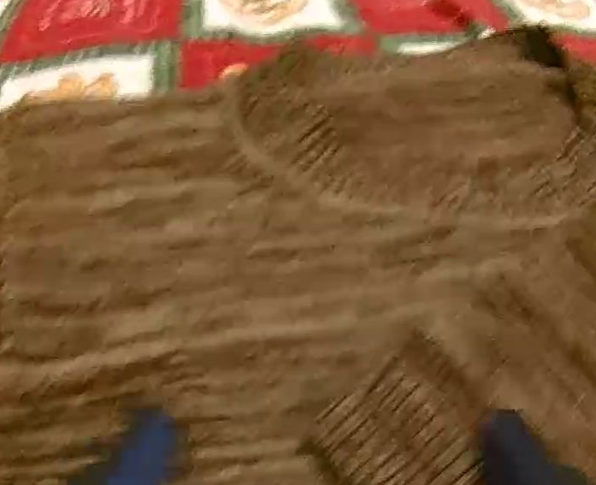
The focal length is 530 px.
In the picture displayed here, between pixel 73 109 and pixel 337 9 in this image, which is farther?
pixel 337 9

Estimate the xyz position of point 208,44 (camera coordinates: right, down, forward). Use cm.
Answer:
(-4.2, -9.1, 22.6)

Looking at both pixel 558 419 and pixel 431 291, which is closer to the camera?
pixel 558 419

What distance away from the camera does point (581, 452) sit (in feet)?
0.347

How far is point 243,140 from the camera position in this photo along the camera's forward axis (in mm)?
176

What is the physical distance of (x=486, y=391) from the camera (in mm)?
118

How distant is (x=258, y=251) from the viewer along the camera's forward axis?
145 millimetres

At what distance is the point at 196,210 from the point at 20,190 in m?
0.058

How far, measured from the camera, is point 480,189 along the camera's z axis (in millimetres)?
164

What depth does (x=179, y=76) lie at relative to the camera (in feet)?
0.685

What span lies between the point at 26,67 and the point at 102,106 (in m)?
0.068

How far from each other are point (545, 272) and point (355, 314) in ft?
0.196

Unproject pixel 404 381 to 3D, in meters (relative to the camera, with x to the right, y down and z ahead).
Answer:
(0.025, 0.033, 0.120)

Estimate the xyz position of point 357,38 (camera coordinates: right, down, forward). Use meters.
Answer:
(0.027, -0.098, 0.236)

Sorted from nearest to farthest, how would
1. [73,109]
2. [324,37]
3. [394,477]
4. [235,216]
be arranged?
[394,477], [235,216], [73,109], [324,37]

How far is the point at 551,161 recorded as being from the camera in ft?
0.567

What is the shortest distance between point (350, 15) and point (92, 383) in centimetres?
21.7

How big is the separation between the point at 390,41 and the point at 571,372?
177 mm

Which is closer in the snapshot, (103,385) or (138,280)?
(103,385)

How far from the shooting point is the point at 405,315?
13.3cm

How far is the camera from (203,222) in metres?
0.151

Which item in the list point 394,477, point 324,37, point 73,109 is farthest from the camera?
point 324,37

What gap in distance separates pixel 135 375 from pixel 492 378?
87mm
